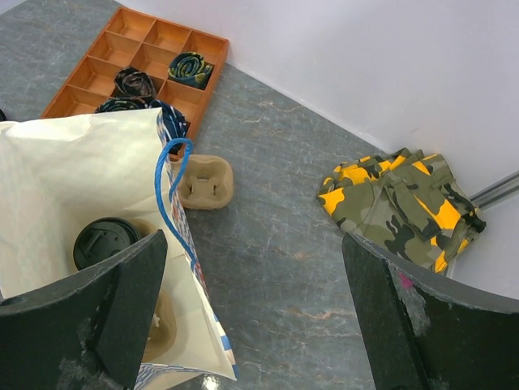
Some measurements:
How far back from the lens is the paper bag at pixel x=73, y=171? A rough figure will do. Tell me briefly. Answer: Approximately 38 cm.
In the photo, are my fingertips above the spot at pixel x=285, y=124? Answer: No.
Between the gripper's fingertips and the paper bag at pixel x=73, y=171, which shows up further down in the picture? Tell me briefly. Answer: The gripper's fingertips are further down in the picture.
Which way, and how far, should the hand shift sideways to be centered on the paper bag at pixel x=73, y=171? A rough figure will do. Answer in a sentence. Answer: It's 22 cm left.
